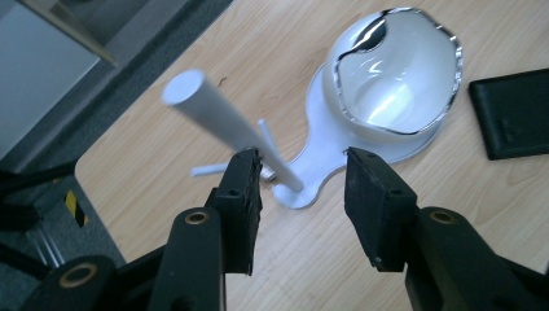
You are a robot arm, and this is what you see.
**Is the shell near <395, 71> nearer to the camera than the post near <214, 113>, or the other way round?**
Looking at the post near <214, 113> and the shell near <395, 71>, the camera sits closer to the post.

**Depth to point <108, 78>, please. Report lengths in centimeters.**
Point <108, 78> is at a depth of 126.5 centimeters.

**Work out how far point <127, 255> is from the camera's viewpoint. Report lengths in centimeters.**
Point <127, 255> has a depth from the camera of 38.9 centimeters.

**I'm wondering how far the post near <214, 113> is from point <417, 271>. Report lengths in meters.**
From point <417, 271> to the post near <214, 113> it is 0.108 meters.

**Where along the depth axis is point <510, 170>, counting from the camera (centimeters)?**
Point <510, 170> lies at roughly 30.2 centimeters from the camera.

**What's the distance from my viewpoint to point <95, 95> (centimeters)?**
Point <95, 95> appears at a camera distance of 124.9 centimeters.

